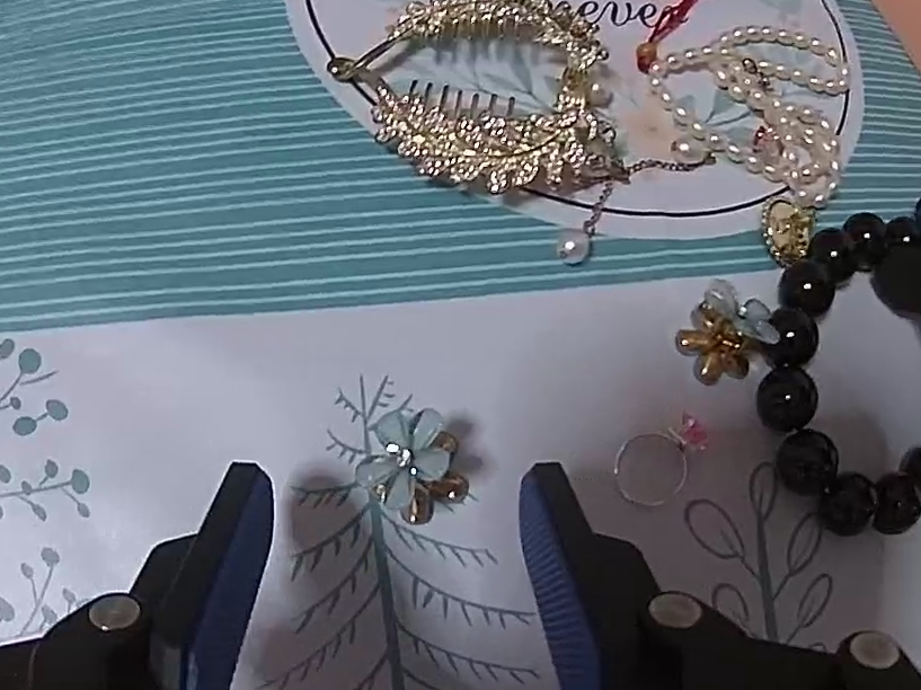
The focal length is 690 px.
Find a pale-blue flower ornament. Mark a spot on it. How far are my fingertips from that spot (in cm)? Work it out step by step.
Where the fingertips would meet: pixel (397, 472), depth ≈ 13.1 cm
Pale-blue flower ornament: pixel (413, 475), depth ≈ 14.3 cm
Ahead = object depth - fingertip depth = 14.3 - 13.1 = 1.2 cm
Right of the fingertips ≈ 0.3 cm
Down from the fingertips ≈ 0.4 cm
Total distance = √(ahead² + right² + down²) = √(1.2² + 0.3² + 0.4²) = 1.3 cm
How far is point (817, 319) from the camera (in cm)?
16.0
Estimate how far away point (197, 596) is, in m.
0.081
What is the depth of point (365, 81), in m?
0.185
